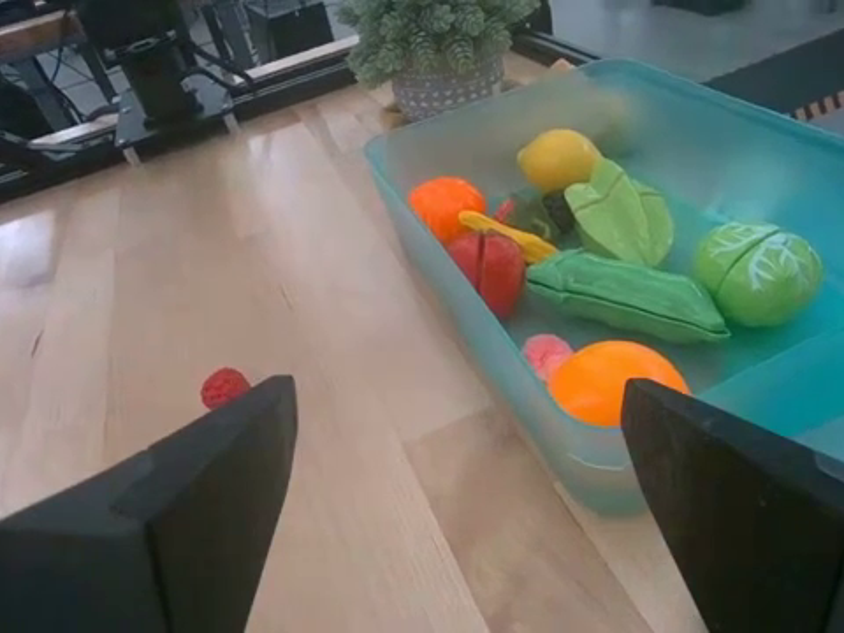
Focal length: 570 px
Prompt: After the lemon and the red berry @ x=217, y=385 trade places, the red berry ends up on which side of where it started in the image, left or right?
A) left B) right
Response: B) right

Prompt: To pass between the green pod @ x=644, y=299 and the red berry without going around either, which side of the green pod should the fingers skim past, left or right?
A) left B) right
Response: A) left

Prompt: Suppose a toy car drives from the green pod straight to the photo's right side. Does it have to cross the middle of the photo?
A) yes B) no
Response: B) no

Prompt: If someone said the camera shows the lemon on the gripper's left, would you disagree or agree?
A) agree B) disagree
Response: B) disagree

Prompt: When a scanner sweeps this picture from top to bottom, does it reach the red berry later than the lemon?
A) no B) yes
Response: B) yes

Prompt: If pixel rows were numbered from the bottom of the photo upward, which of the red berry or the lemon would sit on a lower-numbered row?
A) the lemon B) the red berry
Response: B) the red berry

